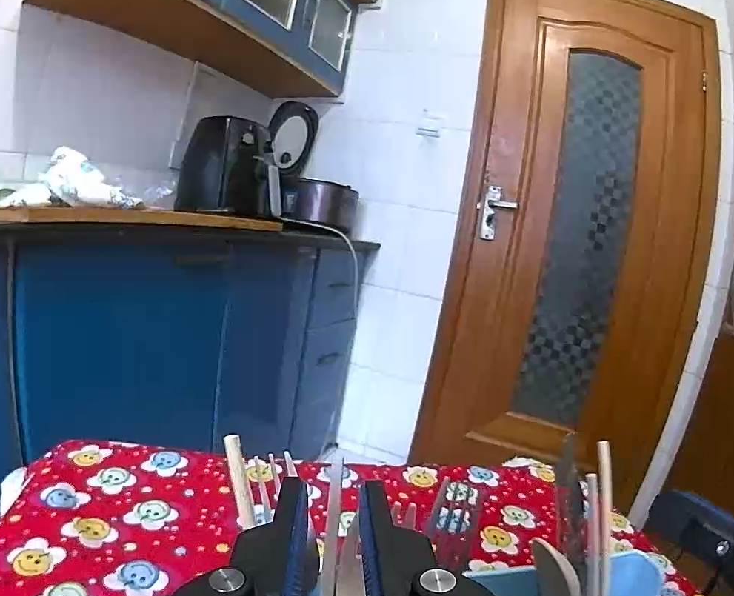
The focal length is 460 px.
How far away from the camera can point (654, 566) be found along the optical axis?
16.4cm

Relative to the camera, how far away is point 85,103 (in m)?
0.931

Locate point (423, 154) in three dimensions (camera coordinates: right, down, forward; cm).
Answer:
(19.4, -49.4, 150.8)

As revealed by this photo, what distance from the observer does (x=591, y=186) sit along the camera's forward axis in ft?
4.330

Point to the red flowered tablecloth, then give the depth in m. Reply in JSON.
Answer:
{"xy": [88, 531], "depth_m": 0.241}

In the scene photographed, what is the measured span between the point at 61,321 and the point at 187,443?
1.369 ft

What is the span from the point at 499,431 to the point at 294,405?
27.52 inches

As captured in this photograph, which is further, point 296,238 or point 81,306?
point 296,238

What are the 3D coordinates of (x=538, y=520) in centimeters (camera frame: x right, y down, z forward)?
(16.4, 20.0, 36.9)

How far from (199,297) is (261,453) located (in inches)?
21.27

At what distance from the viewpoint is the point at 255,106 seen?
156.0 cm

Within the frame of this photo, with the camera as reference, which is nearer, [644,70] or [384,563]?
[384,563]

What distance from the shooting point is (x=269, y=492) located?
35.0 centimetres

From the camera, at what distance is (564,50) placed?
129.7 centimetres

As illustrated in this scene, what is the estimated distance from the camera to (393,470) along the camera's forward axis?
1.394ft

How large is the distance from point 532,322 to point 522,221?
0.325m

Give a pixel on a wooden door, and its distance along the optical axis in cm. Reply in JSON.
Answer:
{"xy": [577, 236], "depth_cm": 134.8}

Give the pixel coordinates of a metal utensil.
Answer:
(329, 576)

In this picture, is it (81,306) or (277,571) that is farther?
(81,306)

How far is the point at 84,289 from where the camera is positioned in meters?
0.553
